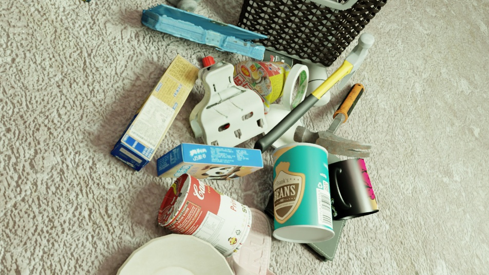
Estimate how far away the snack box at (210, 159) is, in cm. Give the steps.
Endpoints: (156, 161), (263, 164)
Physical size ≈ 17.4 cm
Apparent size = √((263 - 156)² + (164 - 161)²) = 107 px
Focal length ≈ 470 px
Distance from the camera = focal length × physical size / apparent size = 470 × 17.4 / 107 = 76.4 cm
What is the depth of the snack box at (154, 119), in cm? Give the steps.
Endpoints: (191, 63), (124, 163)
Physical size ≈ 19.7 cm
Apparent size = √((191 - 124)² + (163 - 63)²) = 120 px
Distance from the camera = focal length × physical size / apparent size = 470 × 19.7 / 120 = 77.2 cm
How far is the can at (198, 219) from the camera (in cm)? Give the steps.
Endpoints: (165, 195), (247, 236)
Physical size ≈ 14.1 cm
Apparent size = √((247 - 165)² + (236 - 195)²) = 92 px
Distance from the camera = focal length × physical size / apparent size = 470 × 14.1 / 92 = 72.0 cm
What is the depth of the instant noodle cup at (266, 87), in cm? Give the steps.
Endpoints: (234, 73), (288, 73)
Physical size ≈ 10.5 cm
Apparent size = 288 - 234 = 54 px
Distance from the camera = focal length × physical size / apparent size = 470 × 10.5 / 54 = 91.4 cm
